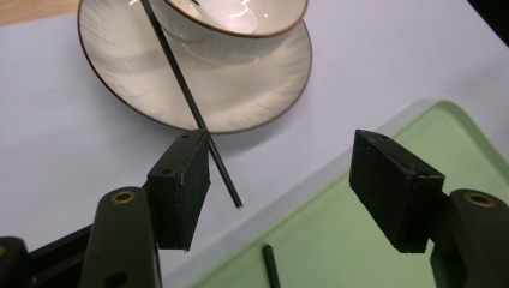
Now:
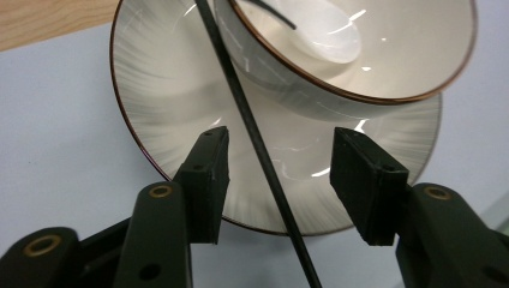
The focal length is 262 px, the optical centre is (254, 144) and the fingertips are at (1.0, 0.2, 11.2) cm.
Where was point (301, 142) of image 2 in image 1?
[220, 87]
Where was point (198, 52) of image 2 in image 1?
[142, 30]
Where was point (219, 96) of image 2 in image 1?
[158, 59]
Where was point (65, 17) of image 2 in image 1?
[41, 11]
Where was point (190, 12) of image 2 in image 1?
[134, 3]
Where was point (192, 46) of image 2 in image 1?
[138, 26]
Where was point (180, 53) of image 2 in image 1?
[129, 30]
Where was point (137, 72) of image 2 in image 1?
[98, 38]
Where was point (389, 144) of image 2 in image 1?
[284, 79]
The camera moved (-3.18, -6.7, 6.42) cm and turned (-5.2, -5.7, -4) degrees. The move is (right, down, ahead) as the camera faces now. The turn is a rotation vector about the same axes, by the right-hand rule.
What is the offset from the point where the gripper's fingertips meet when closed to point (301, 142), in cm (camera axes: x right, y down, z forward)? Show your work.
Match in image 1: (220, 87)
Lens distortion: small
Without the rotation = (220, 87) rotated by (5.2, 5.7, 4) degrees = (251, 61)
Shift in y = 61 - 142 = -81 px
Pixels from centre = 61 - 144 = -83 px
Depth = (focal length * move down - pixels from centre * move ahead) / shift = (262 * (-6.7) - (-83) * 6.42) / (-81) = (-1755.4 - (-532.86)) / (-81) = -1222.54 / (-81) = 15.1 cm
Right of the camera = (x - centre x) * depth / focal length = (301 - 254) * 15.1 / 262 = 2.7 cm
Down from the camera = (y - centre y) * depth / focal length = (142 - 144) * 15.1 / 262 = -0.1 cm
From the fingertips = (right, down, depth) - fingertips = (2.7, -0.1, 15.1) - (1.0, 0.2, 11.2) = (1.7, -0.3, 3.9) cm
If I closed now, would that point be between the fingertips? no
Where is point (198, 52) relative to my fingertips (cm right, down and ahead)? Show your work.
Match in image 1: (142, 30)
Lens distortion: small
Without the rotation = (142, 30) rotated by (5.2, 5.7, 4) degrees = (176, -2)
Shift in y = -2 - 52 = -54 px
Pixels from centre = -2 - 144 = -146 px
Depth = (focal length * move down - pixels from centre * move ahead) / shift = (262 * (-6.7) - (-146) * 6.42) / (-54) = (-1755.4 - (-937.32)) / (-54) = -818.08 / (-54) = 15.1 cm
Right of the camera = (x - centre x) * depth / focal length = (198 - 254) * 15.1 / 262 = -3.2 cm
Down from the camera = (y - centre y) * depth / focal length = (52 - 144) * 15.1 / 262 = -5.3 cm
From the fingertips = (right, down, depth) - fingertips = (-3.2, -5.3, 15.1) - (1.0, 0.2, 11.2) = (-4.2, -5.5, 3.9) cm
If I closed now, would that point be between the fingertips? no
